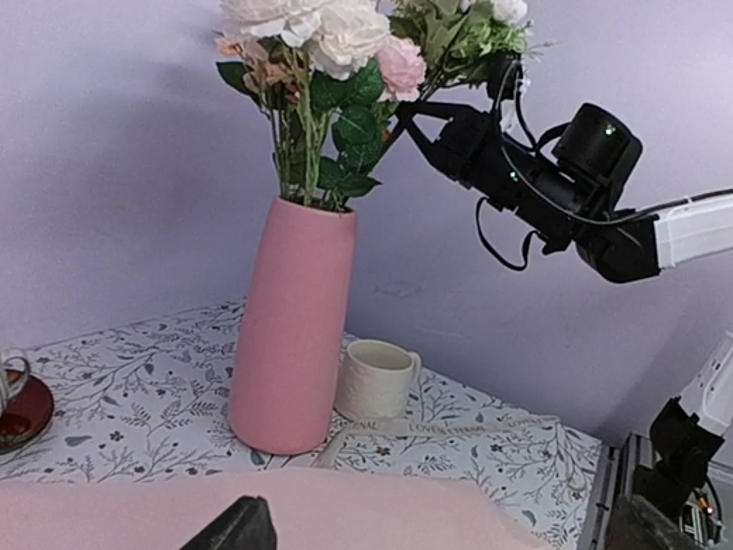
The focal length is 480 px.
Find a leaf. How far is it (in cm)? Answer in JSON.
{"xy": [357, 126], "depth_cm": 38.9}
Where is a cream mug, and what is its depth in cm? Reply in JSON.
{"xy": [379, 373], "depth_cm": 58.0}
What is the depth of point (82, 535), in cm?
28.8
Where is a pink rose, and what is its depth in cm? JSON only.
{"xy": [402, 62], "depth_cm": 38.0}
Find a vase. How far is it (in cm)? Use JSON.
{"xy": [292, 327], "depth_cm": 44.8}
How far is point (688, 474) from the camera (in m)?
0.48
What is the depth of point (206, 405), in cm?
53.4
